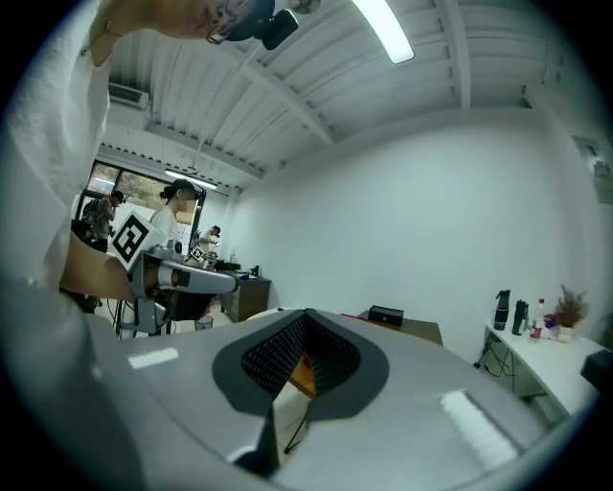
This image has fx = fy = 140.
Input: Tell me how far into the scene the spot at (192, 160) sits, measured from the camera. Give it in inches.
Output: 95.5 in
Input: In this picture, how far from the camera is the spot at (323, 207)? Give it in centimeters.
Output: 169.0 cm
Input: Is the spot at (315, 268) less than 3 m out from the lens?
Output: yes
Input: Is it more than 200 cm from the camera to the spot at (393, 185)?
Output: no
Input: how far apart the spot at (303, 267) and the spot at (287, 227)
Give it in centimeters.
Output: 63.5 cm
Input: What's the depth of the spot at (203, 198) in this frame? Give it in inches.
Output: 138.3 in
